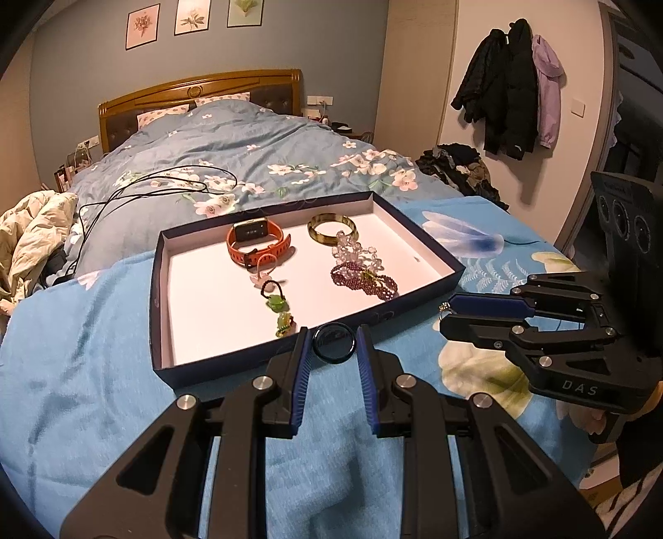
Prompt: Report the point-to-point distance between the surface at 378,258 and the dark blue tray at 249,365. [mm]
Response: ~187 mm

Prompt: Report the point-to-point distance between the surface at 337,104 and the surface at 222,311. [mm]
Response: ~2515 mm

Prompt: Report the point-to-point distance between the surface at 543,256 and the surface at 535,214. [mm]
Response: ~1255 mm

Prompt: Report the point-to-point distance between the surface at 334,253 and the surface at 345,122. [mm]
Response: ~2473 mm

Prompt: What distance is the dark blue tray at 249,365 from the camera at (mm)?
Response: ~171 mm

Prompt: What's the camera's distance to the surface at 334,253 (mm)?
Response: ~289 mm

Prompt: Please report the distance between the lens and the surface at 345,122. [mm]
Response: ~2285 mm

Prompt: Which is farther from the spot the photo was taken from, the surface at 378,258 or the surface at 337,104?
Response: the surface at 337,104

